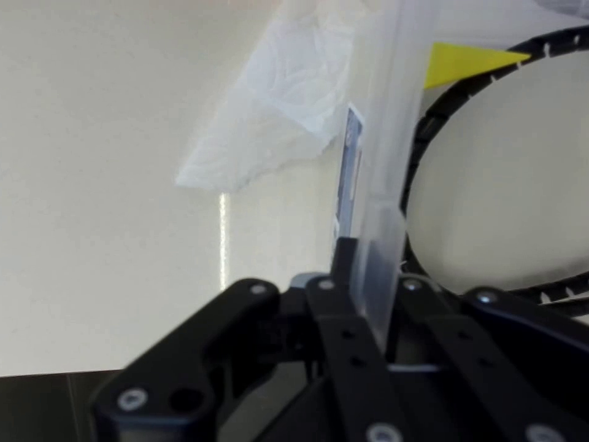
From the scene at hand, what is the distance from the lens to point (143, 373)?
0.090 meters

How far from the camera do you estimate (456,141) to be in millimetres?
239

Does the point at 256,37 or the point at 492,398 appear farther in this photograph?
the point at 256,37

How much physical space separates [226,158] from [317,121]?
4.8cm

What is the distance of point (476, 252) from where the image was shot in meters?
0.267

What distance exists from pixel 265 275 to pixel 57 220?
111 mm

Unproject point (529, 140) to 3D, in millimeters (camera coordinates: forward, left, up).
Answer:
(246, -124, 43)

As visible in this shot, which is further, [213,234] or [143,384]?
[213,234]

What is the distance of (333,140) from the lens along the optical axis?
0.744 feet

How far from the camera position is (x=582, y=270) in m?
0.283

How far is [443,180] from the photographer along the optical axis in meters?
0.246

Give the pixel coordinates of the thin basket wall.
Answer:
(396, 116)

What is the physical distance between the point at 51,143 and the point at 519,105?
231 millimetres

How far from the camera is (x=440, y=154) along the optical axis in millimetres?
240

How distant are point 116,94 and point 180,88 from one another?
0.029 m

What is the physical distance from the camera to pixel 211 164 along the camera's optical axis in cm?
21.9

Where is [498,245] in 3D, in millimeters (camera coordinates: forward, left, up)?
(268, -118, -14)

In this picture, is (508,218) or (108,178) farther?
(508,218)
